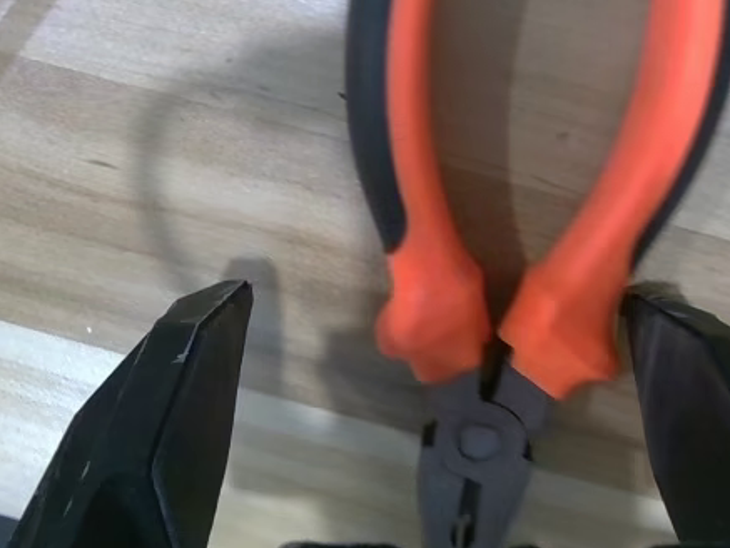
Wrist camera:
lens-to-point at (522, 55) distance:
118 mm.
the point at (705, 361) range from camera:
97 mm.
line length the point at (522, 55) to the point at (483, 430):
69 mm.
